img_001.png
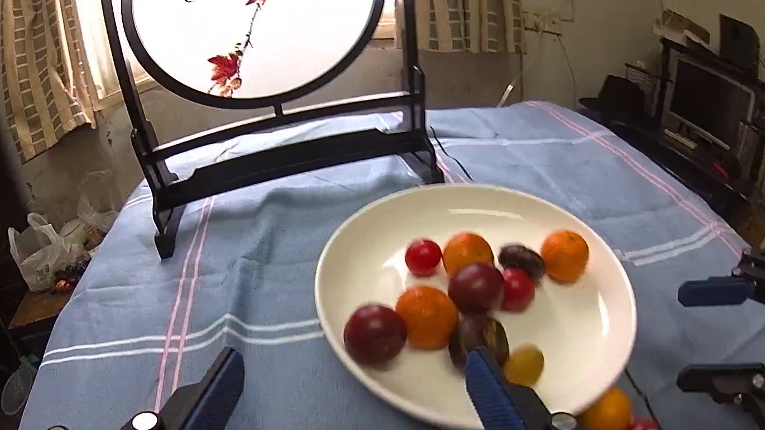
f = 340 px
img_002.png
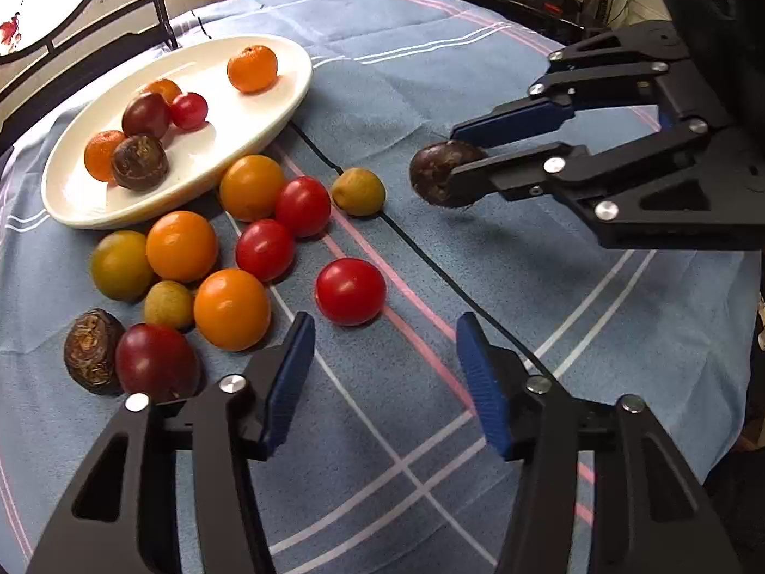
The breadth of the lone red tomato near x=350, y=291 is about 30 mm.
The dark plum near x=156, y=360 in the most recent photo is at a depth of 104 mm.
